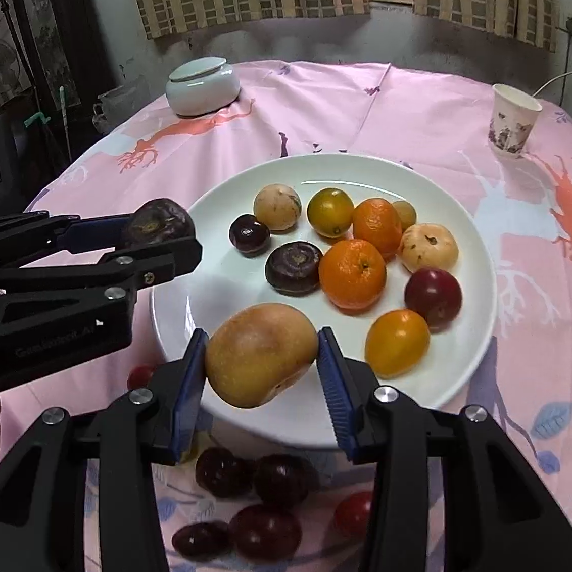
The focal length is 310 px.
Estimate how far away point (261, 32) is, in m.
0.962
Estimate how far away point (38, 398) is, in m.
0.201
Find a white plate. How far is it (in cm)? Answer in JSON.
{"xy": [465, 241], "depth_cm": 20.6}
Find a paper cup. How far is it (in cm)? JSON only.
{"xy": [513, 120], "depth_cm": 25.8}
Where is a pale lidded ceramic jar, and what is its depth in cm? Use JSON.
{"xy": [201, 84], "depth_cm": 46.3}
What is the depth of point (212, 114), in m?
0.498
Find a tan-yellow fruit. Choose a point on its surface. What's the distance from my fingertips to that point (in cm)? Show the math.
Where the fingertips would meet: at (267, 344), depth: about 12.9 cm
Tan-yellow fruit: at (259, 355), depth: about 10.1 cm
Forward = object depth - fingertip depth = 10.1 - 12.9 = -2.8 cm
Right of the fingertips: about -0.3 cm
Down from the fingertips: about -0.4 cm
Total distance = sqrt(forward^2 + right^2 + down^2) = sqrt((-2.8)^2 + (-0.3)^2 + (-0.4)^2) = 2.8 cm
